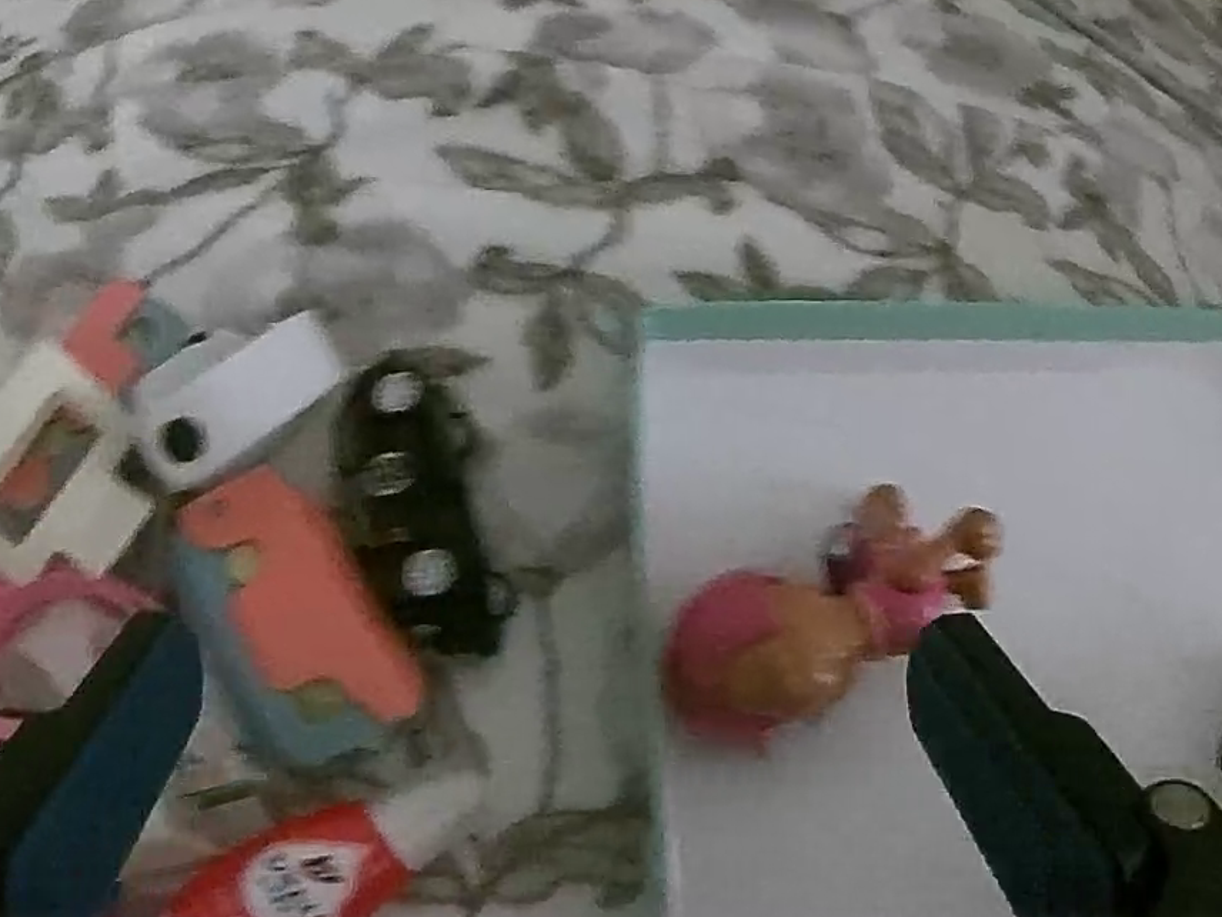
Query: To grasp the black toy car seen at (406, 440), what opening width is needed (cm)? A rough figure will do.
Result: around 3 cm
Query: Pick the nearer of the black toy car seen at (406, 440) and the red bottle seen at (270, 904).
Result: the red bottle
